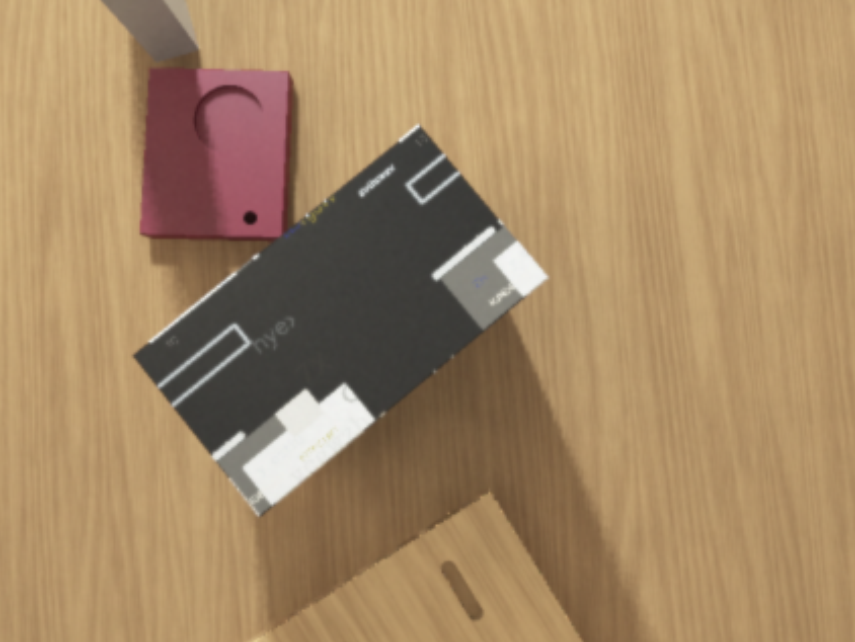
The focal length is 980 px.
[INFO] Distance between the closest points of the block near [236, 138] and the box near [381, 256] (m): 0.031 m
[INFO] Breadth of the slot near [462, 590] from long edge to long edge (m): 0.009 m
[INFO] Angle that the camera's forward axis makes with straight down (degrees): 2°
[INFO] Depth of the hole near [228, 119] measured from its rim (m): 0.006 m
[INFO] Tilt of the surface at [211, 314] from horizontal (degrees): 0°
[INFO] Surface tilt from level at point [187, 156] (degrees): 0°
